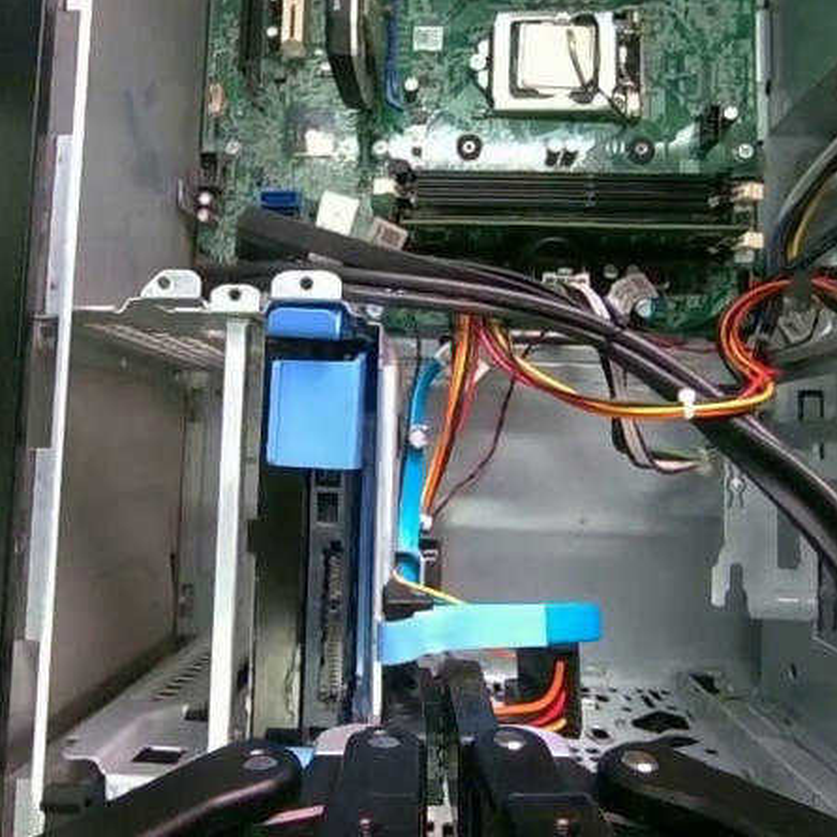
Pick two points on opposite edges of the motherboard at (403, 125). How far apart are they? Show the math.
Actual size ≈ 24.4 cm
Edges: (203, 120), (759, 134)
Apparent size = √((759 − 203)² + (134 − 120)²) = 556 px
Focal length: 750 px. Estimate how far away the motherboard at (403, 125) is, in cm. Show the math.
Depth = focal length × actual size ÷ apparent size = 750 × 24.4 ÷ 556 = 32.9 cm
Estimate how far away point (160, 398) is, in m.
0.303
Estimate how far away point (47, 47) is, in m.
0.178
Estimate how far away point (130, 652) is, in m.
0.264
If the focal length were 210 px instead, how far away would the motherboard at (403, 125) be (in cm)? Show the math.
Depth = focal length × actual size ÷ apparent size = 210 × 24.4 ÷ 556 = 9.2 cm
